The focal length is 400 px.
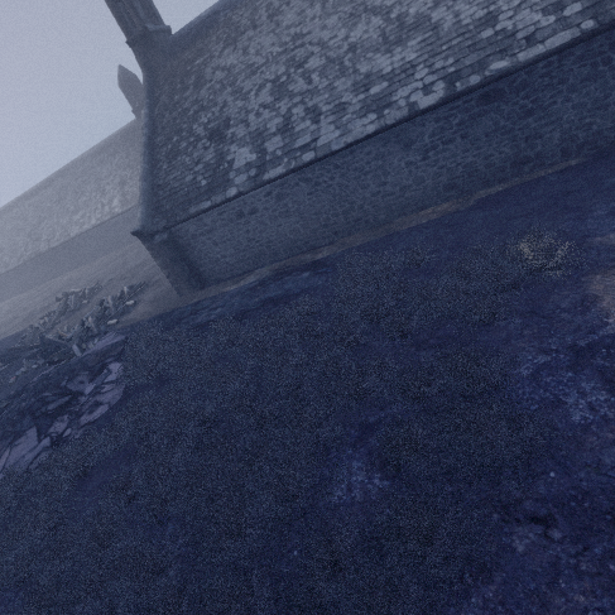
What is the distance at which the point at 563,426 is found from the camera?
538cm

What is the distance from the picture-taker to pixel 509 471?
520 centimetres

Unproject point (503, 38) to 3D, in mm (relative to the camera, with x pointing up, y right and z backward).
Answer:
(6881, 4966, -10348)

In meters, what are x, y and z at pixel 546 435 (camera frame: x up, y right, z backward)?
(-1.53, 2.87, -5.14)

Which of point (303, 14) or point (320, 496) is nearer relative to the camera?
point (320, 496)

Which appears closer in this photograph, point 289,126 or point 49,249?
point 289,126

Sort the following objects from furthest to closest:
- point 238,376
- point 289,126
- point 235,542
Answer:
point 289,126, point 238,376, point 235,542

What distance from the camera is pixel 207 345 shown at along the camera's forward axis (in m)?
11.1

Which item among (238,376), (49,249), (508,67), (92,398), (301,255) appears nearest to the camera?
(238,376)

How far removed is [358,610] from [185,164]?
14.8m

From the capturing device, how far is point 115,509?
24.6 ft

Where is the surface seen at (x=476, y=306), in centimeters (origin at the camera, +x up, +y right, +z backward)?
(4, 309, -764)

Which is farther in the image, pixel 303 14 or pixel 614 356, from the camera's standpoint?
pixel 303 14

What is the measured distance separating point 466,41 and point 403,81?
178 cm

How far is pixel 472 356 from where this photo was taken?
6446 millimetres

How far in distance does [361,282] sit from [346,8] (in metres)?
9.48

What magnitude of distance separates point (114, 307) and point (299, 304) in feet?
41.7

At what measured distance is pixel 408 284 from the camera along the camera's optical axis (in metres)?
9.16

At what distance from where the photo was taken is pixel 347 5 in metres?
12.8

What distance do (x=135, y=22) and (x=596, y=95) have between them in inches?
676

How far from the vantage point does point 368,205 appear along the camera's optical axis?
13.1 m

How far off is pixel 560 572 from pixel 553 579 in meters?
0.09

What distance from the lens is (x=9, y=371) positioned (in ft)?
63.2
